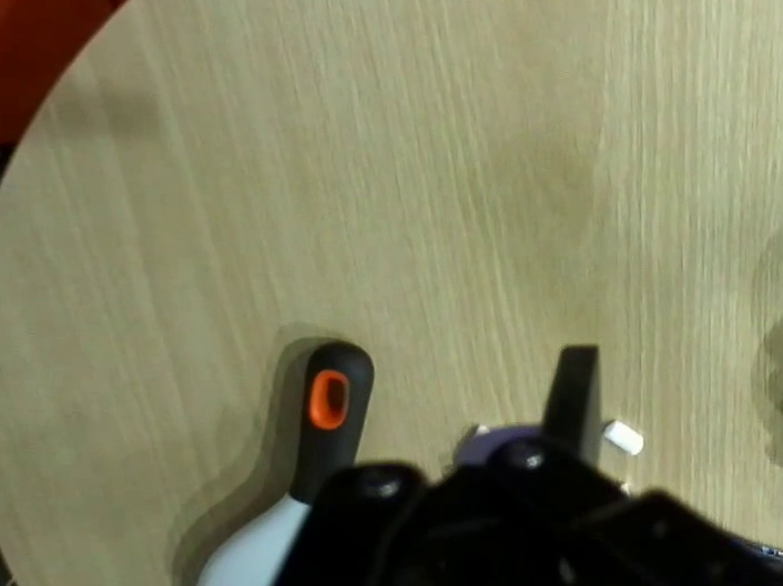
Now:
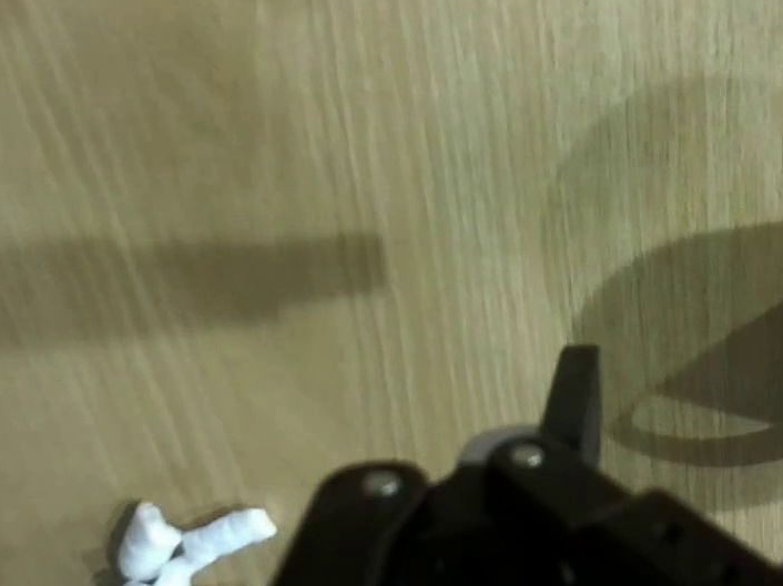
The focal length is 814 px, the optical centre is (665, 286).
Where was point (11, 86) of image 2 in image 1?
[451, 179]
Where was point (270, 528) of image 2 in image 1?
hidden
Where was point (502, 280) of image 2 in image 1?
[723, 307]
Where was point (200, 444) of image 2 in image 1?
[520, 393]
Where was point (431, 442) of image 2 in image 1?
[664, 406]
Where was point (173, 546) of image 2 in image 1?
hidden
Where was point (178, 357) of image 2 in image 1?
[517, 339]
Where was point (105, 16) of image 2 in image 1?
[512, 142]
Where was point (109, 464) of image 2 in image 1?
[463, 401]
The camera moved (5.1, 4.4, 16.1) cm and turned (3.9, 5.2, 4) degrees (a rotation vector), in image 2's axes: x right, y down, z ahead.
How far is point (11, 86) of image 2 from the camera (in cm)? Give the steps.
Same point in image 1: (451, 179)
Lens distortion: small
With the camera's turn undone = (451, 179) rotated by (-3.9, -5.2, -4) degrees = (366, 251)
Disparity in x = 366 - 11 = 355 px
Pixels from centre = 366 - 665 = -299 px
Depth = (focal length * move right - pixels from centre * move ahead) / disparity = (814 * 5.1 - (-299) * 16.1) / 355 = (4151.4 - (-4813.9)) / 355 = 8965.3 / 355 = 25.3 cm
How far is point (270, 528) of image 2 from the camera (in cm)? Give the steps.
Same point in image 1: hidden, so can't triangulate
Depth by eye ≈ 31.7 cm
